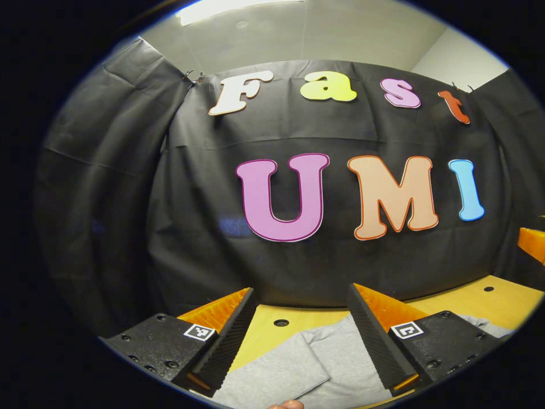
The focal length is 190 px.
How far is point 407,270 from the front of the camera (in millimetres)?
466

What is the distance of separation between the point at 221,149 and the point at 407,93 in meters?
0.924

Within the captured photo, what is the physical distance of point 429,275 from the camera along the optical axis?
417 millimetres

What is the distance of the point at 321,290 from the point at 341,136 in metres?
0.637

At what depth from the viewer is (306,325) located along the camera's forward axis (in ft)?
1.503

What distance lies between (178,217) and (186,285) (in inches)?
12.12

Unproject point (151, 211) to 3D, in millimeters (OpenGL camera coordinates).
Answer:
(-505, -28, -636)

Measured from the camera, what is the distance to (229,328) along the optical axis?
0.255 feet

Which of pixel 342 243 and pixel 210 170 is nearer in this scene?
pixel 342 243

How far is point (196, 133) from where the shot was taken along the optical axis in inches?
27.28

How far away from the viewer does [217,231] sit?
647 mm

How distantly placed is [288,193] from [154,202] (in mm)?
549

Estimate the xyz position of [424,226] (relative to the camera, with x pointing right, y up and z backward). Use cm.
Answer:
(51.6, -8.8, -45.7)

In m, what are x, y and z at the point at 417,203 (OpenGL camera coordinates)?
(0.490, 0.007, -0.476)

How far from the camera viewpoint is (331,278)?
1.830ft

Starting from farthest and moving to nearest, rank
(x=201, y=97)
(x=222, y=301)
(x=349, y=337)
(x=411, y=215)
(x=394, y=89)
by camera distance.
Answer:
(x=201, y=97), (x=394, y=89), (x=411, y=215), (x=349, y=337), (x=222, y=301)

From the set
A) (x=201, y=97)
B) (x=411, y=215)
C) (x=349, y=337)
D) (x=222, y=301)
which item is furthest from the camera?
(x=201, y=97)

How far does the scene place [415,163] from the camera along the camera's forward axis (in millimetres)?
493

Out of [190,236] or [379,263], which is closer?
[379,263]

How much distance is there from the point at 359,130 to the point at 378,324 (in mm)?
683

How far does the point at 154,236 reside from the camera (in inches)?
24.52

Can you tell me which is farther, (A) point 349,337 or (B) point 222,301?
(A) point 349,337

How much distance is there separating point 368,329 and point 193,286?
2.380ft
